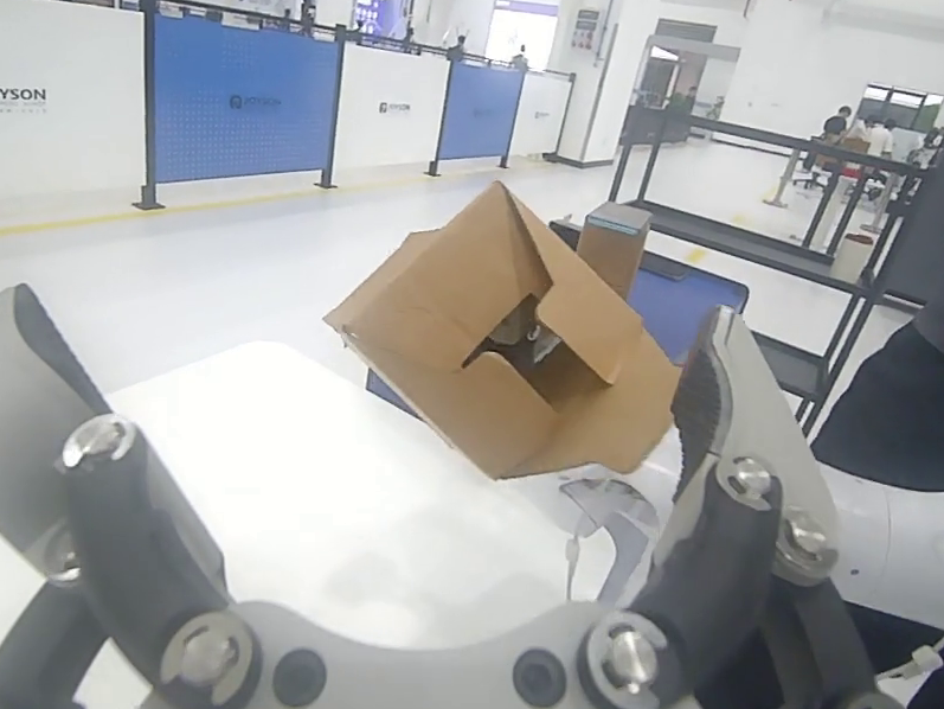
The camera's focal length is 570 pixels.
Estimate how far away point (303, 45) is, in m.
3.767
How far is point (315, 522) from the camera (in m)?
0.581
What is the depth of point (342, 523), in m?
0.584
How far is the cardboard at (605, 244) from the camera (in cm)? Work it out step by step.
Real size ≈ 8.4 cm
Endpoints: (579, 236), (641, 257)
Apparent size = √((641 - 579)² + (257 - 236)²) = 65 px
Distance = focal length · real size / apparent size = 570 · 8.4 / 65 = 73.7 cm
